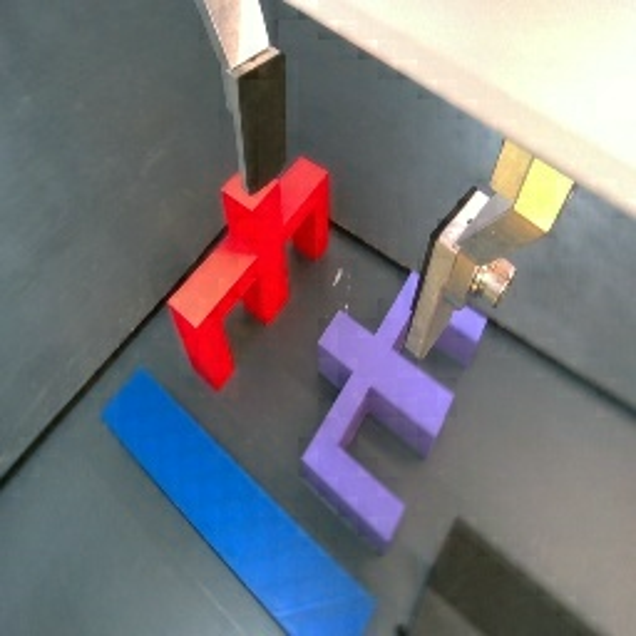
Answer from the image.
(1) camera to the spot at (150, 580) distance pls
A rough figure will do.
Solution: 25 cm
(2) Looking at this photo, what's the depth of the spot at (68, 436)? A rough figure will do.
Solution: 30 cm
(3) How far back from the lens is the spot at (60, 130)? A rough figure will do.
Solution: 31 cm
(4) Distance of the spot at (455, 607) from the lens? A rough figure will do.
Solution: 24 cm
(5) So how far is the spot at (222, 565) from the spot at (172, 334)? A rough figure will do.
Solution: 16 cm
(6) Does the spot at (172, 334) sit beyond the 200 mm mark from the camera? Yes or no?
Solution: Yes
